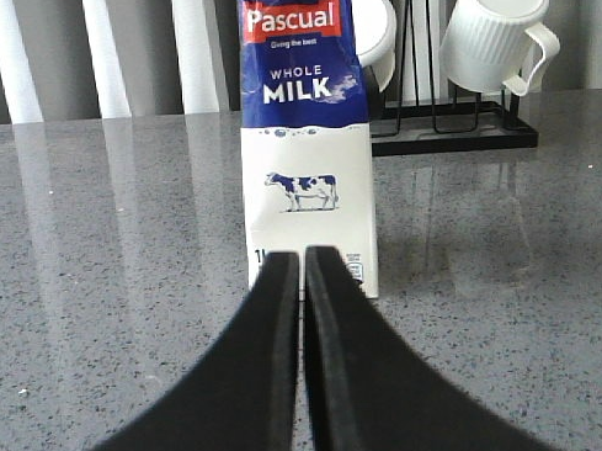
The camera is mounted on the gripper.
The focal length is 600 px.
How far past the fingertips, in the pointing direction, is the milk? 0.196 metres.
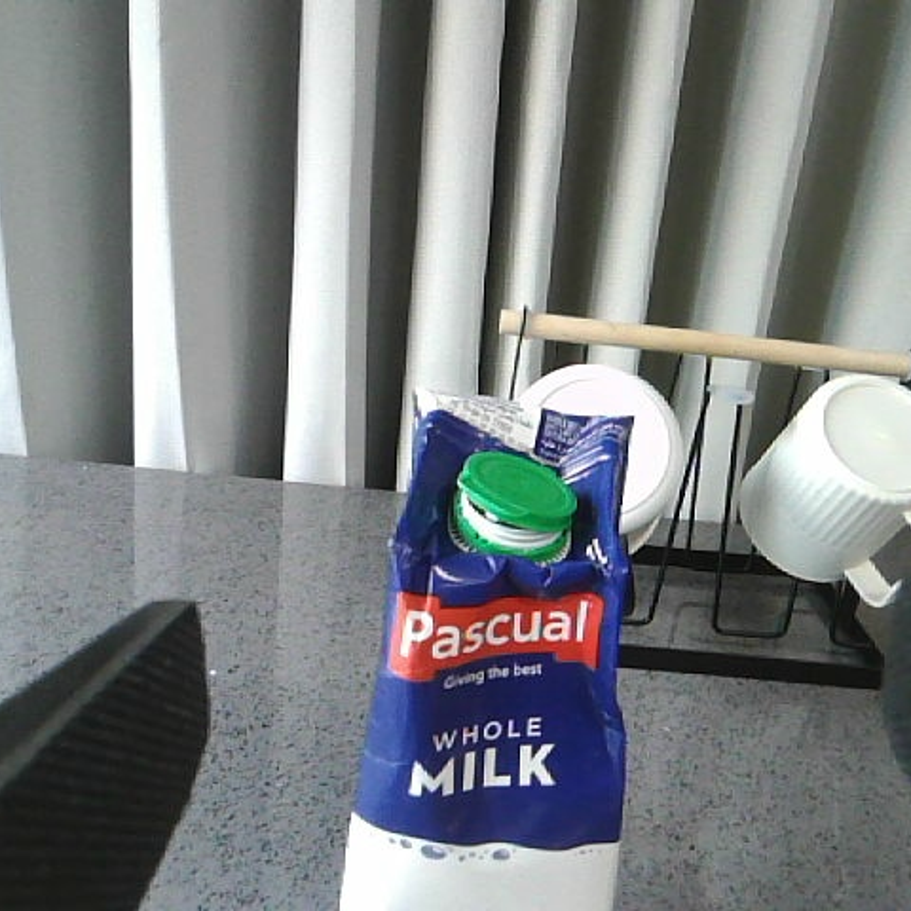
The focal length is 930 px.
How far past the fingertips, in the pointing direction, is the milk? 0.091 metres.
